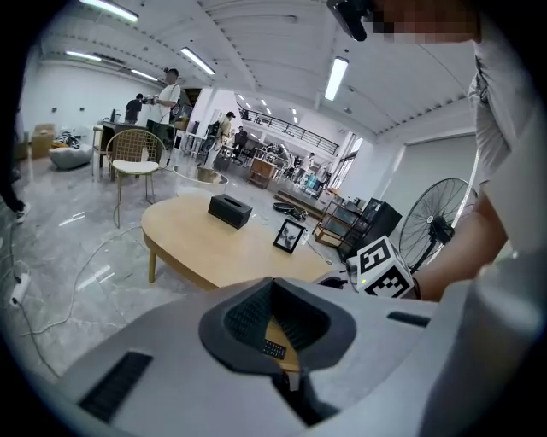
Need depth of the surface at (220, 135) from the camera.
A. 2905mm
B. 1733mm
A. 2905mm
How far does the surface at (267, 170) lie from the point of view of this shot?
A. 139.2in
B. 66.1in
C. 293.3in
A. 139.2in
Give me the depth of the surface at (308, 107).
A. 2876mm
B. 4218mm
A. 2876mm
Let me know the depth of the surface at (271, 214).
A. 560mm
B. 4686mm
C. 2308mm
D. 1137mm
C. 2308mm
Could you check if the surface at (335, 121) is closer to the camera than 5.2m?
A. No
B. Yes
B. Yes
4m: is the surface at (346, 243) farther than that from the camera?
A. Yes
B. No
B. No
